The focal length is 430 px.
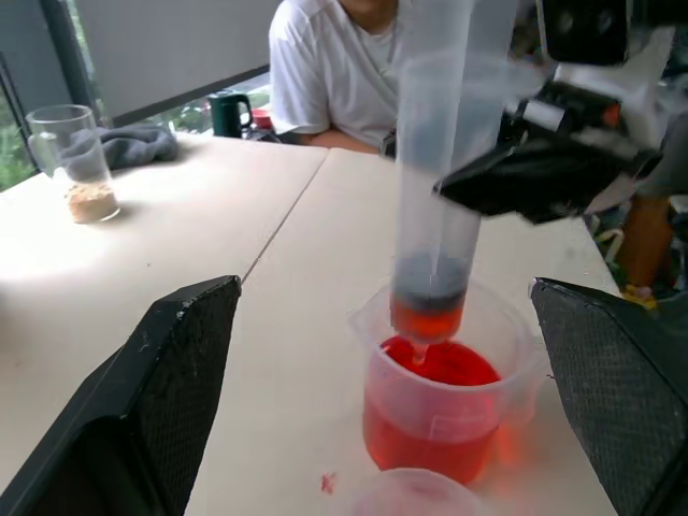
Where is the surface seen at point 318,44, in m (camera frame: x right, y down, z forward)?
(-0.055, -0.455, 0.889)

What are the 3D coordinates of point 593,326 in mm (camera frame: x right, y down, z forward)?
(45, 12, 77)

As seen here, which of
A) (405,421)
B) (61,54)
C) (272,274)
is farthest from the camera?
(61,54)

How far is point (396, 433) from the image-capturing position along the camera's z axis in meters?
0.24

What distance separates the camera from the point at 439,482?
0.19 meters

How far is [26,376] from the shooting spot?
1.037 feet

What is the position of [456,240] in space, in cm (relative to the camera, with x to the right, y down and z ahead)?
(5.0, -0.9, 19.0)

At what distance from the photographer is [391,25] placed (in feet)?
2.98

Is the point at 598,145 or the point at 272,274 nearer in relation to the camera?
the point at 598,145

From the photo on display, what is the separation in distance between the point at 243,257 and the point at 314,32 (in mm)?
636

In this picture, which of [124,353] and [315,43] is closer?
[124,353]

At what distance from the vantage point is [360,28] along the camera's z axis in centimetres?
89.3

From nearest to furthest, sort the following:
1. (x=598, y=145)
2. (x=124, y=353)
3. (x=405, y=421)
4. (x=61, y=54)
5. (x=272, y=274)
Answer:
1. (x=124, y=353)
2. (x=598, y=145)
3. (x=405, y=421)
4. (x=272, y=274)
5. (x=61, y=54)

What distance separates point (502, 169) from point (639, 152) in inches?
2.23

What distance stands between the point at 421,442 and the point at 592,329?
183mm

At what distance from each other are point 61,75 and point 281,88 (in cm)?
47.5

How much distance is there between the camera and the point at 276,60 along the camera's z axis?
3.008 feet

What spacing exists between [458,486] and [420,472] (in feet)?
0.06

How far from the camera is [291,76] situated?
3.013 ft

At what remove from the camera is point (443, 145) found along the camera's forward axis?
0.536 ft

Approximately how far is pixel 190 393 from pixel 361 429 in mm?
242

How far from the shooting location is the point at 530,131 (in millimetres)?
197
